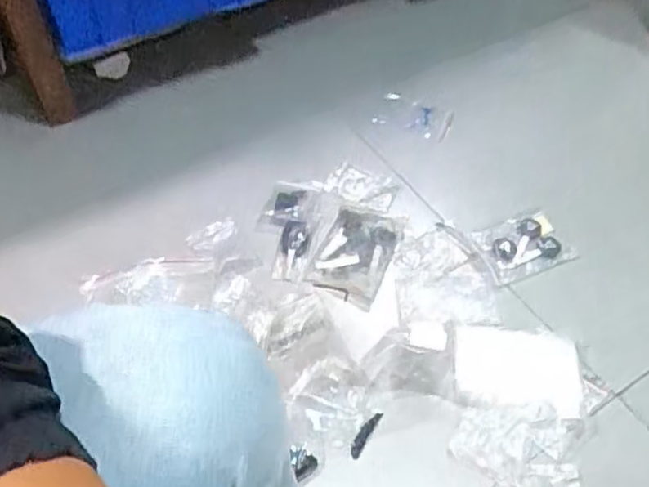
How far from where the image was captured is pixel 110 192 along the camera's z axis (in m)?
1.250

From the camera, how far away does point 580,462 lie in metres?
0.689

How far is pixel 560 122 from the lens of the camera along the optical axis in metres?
1.085

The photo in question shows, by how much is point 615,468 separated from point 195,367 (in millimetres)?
610

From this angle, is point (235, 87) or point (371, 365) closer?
point (371, 365)

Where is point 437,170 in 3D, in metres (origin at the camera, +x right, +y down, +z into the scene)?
(0.204, -0.132, 1.152)

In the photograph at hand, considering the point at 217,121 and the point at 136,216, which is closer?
the point at 217,121

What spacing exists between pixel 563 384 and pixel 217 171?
749 millimetres

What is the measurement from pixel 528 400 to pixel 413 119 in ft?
1.626

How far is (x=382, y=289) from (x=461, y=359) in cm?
13.2

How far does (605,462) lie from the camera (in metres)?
0.692

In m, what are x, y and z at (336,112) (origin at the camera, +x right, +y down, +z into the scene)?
(0.021, -0.230, 1.122)

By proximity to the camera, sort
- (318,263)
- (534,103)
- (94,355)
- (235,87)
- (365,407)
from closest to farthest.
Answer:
1. (94,355)
2. (365,407)
3. (318,263)
4. (235,87)
5. (534,103)

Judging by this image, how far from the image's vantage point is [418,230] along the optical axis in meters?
0.874

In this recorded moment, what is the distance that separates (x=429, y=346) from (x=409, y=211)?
0.252 meters

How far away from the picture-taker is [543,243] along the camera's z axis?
2.852ft

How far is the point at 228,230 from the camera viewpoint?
84.6 cm

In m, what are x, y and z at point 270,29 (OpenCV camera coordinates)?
(-0.093, -0.367, 1.095)

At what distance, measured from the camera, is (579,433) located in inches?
27.85

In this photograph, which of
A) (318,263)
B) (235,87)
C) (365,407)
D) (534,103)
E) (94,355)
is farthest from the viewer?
(534,103)

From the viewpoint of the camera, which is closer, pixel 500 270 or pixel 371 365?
pixel 371 365

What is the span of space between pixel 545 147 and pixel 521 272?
0.354 m

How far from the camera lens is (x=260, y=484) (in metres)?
0.257
